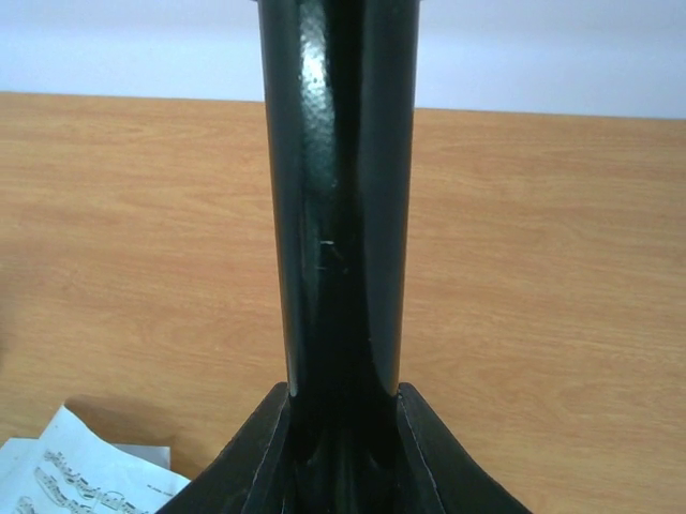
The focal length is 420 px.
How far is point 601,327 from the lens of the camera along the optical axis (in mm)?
433

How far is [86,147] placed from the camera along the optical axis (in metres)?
0.629

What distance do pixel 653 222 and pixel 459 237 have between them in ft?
0.724

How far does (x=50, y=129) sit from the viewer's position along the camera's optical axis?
65.6cm

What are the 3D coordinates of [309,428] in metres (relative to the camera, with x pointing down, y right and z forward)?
(0.031, -0.005, 0.075)

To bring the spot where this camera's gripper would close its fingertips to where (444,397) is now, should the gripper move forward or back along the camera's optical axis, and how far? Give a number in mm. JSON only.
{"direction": "forward", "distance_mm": 325}

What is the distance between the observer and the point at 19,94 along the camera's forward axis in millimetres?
701

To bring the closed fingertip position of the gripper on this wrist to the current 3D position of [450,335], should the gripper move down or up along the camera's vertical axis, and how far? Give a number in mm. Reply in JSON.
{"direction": "down", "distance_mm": 53}

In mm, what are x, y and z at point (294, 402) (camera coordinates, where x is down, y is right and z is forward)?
(26, -8, 75)

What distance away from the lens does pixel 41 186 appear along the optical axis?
23.76 inches

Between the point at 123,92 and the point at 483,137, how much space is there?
557 millimetres

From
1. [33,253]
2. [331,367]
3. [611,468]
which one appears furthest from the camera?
[33,253]

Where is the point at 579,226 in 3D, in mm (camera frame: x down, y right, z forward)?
(-32, 278, 486)

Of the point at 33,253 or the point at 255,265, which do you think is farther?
the point at 33,253

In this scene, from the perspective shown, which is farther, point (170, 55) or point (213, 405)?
point (170, 55)

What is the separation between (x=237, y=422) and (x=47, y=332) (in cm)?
26.6

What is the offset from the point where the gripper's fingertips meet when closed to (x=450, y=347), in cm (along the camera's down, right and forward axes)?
(6.4, 11.5, 34.6)

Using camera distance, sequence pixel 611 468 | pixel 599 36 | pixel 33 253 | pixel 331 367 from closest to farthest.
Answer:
pixel 331 367 < pixel 611 468 < pixel 599 36 < pixel 33 253

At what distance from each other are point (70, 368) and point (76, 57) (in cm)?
45.2

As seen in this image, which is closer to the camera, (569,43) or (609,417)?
(609,417)

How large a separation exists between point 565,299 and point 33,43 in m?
0.789

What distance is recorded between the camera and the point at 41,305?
0.516m

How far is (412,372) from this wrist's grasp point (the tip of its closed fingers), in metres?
0.358

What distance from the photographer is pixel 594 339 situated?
1.406 feet

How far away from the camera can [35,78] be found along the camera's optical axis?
26.40 inches

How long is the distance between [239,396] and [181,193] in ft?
0.941

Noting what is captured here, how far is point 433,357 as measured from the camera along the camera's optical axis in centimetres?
43.9
